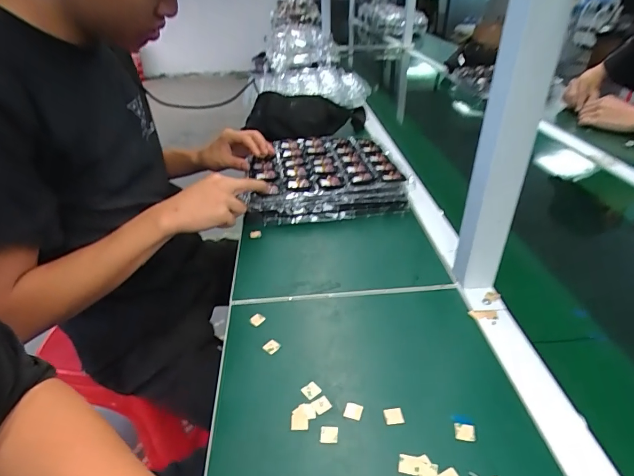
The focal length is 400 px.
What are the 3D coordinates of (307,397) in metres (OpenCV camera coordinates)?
(-0.010, 0.159, 0.400)

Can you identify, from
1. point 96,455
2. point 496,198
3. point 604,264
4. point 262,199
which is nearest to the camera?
point 96,455

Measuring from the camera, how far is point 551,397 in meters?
0.392

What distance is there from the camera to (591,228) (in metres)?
1.357

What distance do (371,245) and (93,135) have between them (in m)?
0.427

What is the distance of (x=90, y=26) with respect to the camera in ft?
1.808

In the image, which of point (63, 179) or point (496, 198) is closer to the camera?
point (496, 198)

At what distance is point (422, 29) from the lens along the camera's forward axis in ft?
7.394

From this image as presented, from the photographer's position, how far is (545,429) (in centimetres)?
36.1

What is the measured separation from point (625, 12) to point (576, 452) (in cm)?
110.2

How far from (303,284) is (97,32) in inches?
17.81

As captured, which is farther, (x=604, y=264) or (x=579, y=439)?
(x=604, y=264)

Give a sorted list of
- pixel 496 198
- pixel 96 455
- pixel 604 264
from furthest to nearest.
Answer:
1. pixel 604 264
2. pixel 496 198
3. pixel 96 455

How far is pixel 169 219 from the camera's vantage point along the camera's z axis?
1.847 ft

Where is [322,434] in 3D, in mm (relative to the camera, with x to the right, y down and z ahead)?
(5, 180, 367)

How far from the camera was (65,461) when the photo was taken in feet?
0.923

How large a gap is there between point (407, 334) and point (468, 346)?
6.7 centimetres

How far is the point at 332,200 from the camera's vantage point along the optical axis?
66.7cm

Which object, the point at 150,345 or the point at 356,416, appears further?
the point at 150,345

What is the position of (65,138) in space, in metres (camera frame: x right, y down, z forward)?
(-0.324, -0.128, 0.518)

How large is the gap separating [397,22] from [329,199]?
1.856 meters

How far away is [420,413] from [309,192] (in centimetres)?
38.5

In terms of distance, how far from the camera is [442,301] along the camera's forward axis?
51.5 cm
